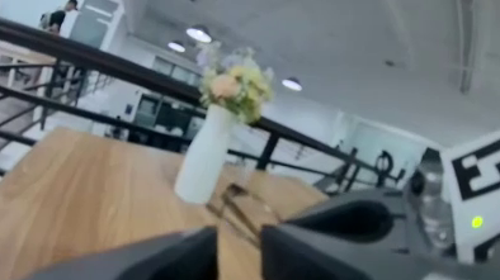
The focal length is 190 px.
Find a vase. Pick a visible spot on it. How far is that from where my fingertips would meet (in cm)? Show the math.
Where the fingertips would meet: pixel (250, 219), depth: about 11.0 cm
Vase: pixel (203, 162), depth: about 42.7 cm
Ahead = object depth - fingertip depth = 42.7 - 11.0 = 31.7 cm
Right of the fingertips: about -8.4 cm
Down from the fingertips: about 1.8 cm
Straight-line distance = sqrt(ahead^2 + right^2 + down^2) = sqrt(31.7^2 + (-8.4)^2 + 1.8^2) = 32.8 cm
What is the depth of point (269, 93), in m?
0.433
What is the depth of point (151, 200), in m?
0.371
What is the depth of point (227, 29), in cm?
490.7
